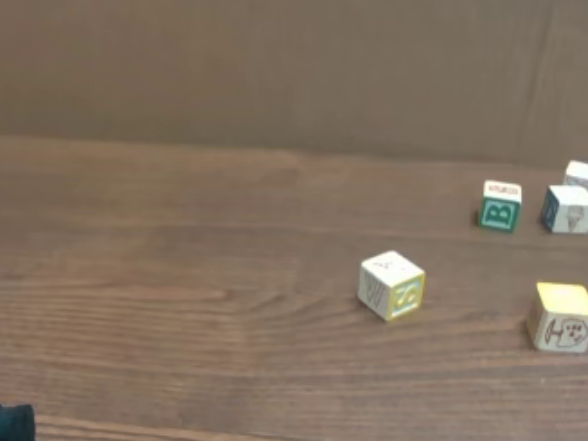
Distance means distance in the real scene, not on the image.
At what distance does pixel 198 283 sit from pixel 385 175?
242mm

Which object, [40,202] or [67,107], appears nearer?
[40,202]

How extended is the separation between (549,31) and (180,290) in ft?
1.364

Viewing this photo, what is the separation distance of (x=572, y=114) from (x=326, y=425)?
0.436 metres

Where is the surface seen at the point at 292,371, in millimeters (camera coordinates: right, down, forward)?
(-1, 88, 340)

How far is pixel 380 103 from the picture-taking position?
0.606 metres

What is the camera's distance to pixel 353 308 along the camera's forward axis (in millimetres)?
392

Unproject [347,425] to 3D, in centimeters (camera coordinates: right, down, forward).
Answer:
(2.8, 10.8, 30.6)

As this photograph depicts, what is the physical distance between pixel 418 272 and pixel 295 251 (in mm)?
110

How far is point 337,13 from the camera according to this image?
570 millimetres

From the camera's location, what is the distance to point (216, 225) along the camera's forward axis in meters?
0.484

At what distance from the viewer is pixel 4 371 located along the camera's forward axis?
335 millimetres

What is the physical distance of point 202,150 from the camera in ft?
2.058

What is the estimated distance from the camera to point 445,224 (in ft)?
1.619

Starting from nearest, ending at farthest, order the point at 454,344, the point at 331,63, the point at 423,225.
the point at 454,344 → the point at 423,225 → the point at 331,63

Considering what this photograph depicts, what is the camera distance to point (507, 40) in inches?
21.90

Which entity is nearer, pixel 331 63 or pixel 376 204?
pixel 376 204

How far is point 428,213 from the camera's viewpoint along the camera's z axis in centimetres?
50.9

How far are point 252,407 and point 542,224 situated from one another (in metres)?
0.312

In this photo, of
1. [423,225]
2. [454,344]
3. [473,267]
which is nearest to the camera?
[454,344]

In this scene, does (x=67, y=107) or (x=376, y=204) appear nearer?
(x=376, y=204)

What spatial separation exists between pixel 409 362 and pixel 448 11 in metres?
0.357

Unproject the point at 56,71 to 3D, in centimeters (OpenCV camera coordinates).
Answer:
(-26.2, -16.5, 64.8)
